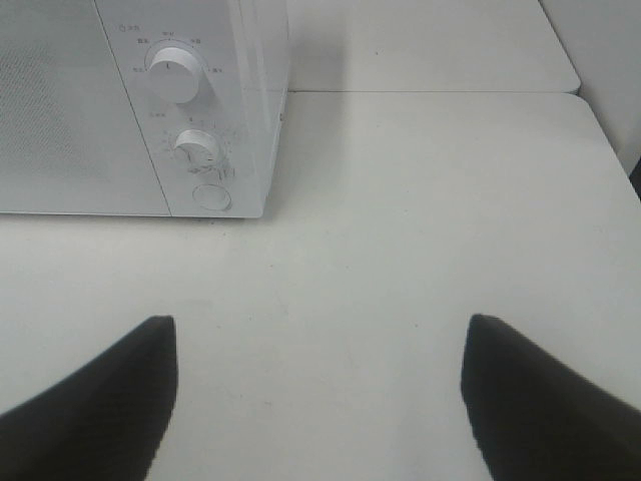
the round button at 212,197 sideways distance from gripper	Left: 4 inches
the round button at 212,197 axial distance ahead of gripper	14 inches
